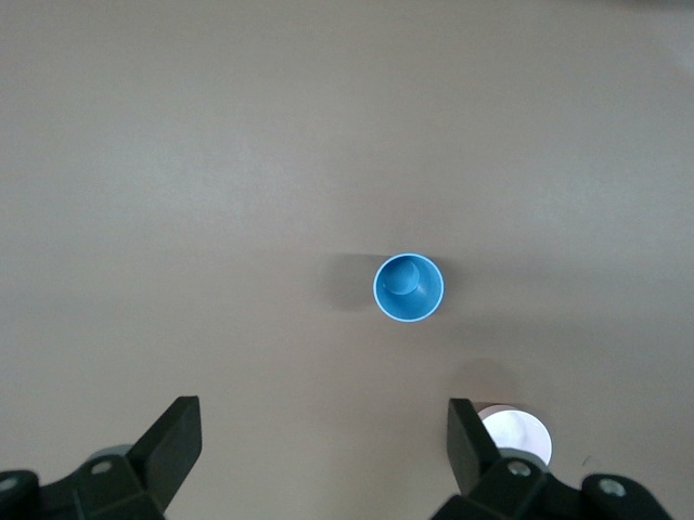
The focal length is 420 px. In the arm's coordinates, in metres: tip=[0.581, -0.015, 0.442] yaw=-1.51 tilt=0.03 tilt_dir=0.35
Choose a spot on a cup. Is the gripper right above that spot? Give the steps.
Cup: pixel (408, 282)
Going straight down, the gripper lands at: (346, 288)
Error right in the image ≈ 0.089 m
Error up in the image ≈ 0.008 m
Image right, in the arm's axes = (cos(yaw), sin(yaw)) = (cos(-1.51), sin(-1.51)) = (0.061, -0.998)
Image up, in the arm's axes = (-sin(yaw), cos(yaw)) = (0.998, 0.061)
Move = error right × image right + error up × image up = 0.089 × (0.061, -0.998) + 0.008 × (0.998, 0.061) = (0.013, -0.088) m
Target = tip + move = (0.581, -0.015) + (0.013, -0.088) = (0.594, -0.103) m
Distance to move = √(0.013² + (-0.088)²) = 0.089 m
Lined up (within 0.02 m)? 0.089 ≥ 0.02, so no
